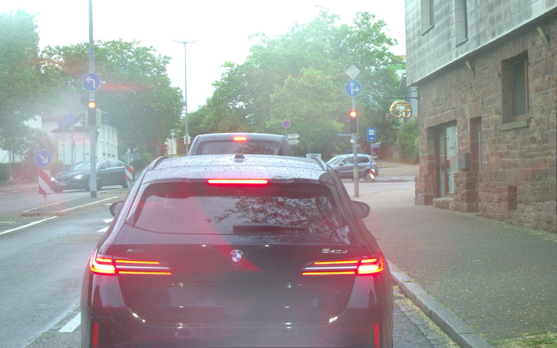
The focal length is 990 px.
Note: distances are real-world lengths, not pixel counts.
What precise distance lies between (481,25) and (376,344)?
51.3 ft

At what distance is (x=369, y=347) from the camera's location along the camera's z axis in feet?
17.5

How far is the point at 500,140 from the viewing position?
19848 millimetres

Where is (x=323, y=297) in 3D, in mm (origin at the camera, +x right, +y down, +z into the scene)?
(251, 675, 5298)

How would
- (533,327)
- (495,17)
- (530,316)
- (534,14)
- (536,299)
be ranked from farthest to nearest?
1. (495,17)
2. (534,14)
3. (536,299)
4. (530,316)
5. (533,327)

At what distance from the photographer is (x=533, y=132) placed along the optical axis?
691 inches

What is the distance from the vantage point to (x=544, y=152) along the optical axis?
17.1 m

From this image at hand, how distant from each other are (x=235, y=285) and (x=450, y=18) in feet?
60.3

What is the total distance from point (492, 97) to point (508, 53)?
1.49 metres

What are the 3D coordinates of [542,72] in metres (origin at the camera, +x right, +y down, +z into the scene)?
(4.56, -1.68, 17.10)

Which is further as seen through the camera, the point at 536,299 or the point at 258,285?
the point at 536,299

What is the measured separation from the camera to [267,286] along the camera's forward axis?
207 inches

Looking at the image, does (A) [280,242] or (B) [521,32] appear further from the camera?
(B) [521,32]

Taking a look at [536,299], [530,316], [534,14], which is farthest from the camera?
[534,14]

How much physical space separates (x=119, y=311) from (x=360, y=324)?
1.28 meters

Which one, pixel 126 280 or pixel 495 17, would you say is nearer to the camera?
pixel 126 280

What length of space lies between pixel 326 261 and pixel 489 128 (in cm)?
1679

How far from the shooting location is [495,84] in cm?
2008

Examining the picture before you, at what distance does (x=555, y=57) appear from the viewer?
1641cm

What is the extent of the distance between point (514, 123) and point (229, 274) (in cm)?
1459

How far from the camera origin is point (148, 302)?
5.31 meters

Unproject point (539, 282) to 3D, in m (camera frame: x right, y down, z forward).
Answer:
(2.89, 1.22, 10.93)

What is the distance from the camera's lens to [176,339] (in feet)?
17.4
